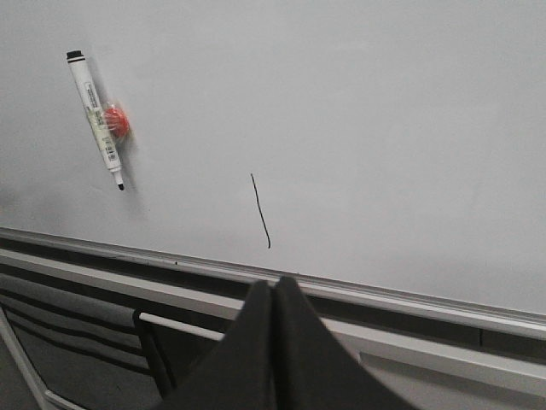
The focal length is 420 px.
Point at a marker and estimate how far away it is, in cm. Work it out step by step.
Location: (77, 60)
Edge pixels: (73, 51), (122, 190)
Size in pixels = √((122 − 73)² + (190 − 51)²) = 147 px
Real size ≈ 13.7 cm
Depth = focal length × real size ÷ size in pixels = 420 × 13.7 ÷ 147 = 39.1 cm
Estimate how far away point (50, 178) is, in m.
0.52
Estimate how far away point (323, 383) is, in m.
0.07
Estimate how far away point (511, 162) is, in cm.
26.4
